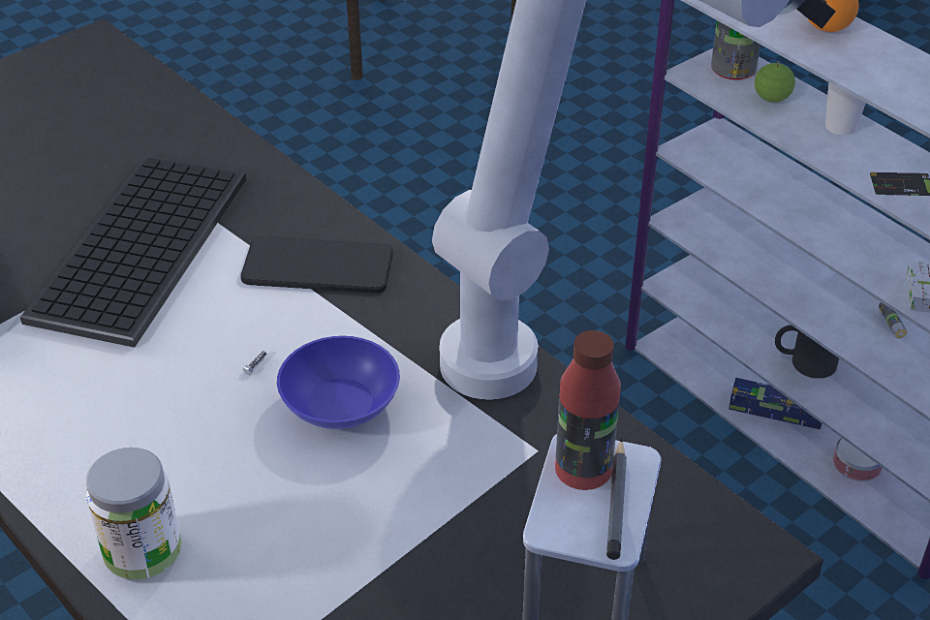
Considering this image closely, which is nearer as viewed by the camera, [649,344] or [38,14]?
[649,344]

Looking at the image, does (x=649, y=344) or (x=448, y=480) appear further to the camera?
(x=649, y=344)

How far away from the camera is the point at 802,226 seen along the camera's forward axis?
2.244 meters

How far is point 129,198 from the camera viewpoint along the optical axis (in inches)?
64.22

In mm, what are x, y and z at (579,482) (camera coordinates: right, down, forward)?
(93, 140, 1147)

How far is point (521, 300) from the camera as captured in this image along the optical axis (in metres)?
2.803

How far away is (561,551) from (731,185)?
1330 millimetres

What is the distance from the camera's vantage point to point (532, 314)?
2.773 m

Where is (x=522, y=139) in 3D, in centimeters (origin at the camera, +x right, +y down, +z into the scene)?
(5.1, -15.1, 125.2)

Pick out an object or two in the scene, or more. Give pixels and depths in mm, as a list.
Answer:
- jar [133,512]: 1191 mm
- keyboard [135,251]: 1560 mm

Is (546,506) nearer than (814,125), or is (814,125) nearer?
(546,506)

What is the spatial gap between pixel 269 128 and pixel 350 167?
0.244m

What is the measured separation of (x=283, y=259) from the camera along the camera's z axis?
5.130 ft

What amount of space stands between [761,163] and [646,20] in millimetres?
1322

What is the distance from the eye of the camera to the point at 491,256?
1.291 metres

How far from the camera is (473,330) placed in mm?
1382

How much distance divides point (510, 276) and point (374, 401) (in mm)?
200

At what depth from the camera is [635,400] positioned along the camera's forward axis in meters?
2.598
